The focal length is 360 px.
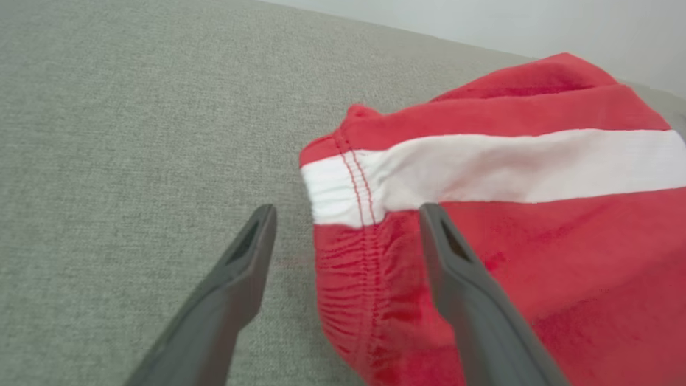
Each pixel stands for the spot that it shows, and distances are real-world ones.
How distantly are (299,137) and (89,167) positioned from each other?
9.4cm

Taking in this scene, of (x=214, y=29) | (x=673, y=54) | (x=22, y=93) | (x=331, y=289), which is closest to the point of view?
(x=331, y=289)

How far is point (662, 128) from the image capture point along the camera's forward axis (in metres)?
0.185

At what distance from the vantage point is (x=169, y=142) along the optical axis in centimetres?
16.5

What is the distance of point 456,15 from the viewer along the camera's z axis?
0.506m

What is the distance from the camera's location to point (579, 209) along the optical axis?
147 millimetres

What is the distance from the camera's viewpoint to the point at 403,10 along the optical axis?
1.616 ft

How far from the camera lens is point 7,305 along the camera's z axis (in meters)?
0.110

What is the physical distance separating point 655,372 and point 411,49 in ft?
0.874

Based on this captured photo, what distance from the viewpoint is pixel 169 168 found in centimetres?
15.6

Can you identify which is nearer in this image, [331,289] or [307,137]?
[331,289]

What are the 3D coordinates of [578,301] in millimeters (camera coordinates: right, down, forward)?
(83, 38, 127)

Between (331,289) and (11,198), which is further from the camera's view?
(11,198)

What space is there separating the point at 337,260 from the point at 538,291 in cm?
7.2

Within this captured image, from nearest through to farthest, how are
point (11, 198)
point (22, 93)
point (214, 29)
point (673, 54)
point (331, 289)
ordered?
point (331, 289) → point (11, 198) → point (22, 93) → point (214, 29) → point (673, 54)

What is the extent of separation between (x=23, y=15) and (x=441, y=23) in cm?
47.7

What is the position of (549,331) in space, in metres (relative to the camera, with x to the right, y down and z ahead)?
(0.072, 0.048, 0.126)

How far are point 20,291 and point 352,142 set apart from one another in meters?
0.118

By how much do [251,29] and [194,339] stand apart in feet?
0.793

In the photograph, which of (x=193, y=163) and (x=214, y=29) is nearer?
(x=193, y=163)

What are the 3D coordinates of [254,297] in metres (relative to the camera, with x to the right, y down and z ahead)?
(-0.021, 0.025, 0.087)

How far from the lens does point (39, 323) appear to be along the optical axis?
0.360 feet

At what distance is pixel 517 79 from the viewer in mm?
173
